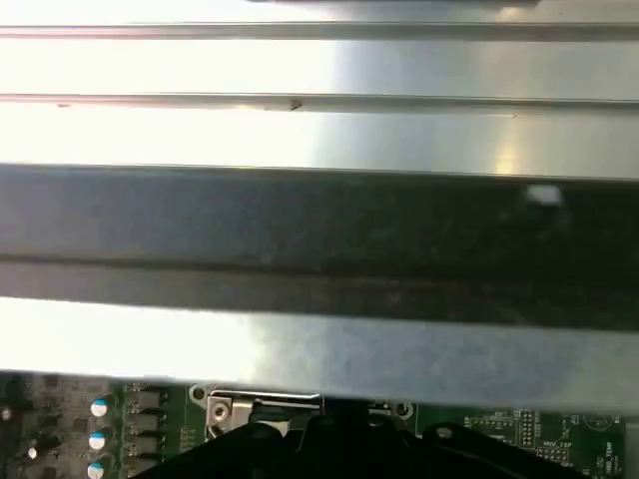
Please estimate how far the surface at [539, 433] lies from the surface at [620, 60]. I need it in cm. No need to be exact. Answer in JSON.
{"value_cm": 19}
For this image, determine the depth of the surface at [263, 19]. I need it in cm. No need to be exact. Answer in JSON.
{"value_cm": 22}
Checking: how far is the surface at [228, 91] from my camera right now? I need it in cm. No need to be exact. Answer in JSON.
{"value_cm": 22}
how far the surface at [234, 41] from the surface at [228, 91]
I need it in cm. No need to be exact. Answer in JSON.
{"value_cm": 3}
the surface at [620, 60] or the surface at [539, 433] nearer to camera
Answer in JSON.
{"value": "surface at [539, 433]"}
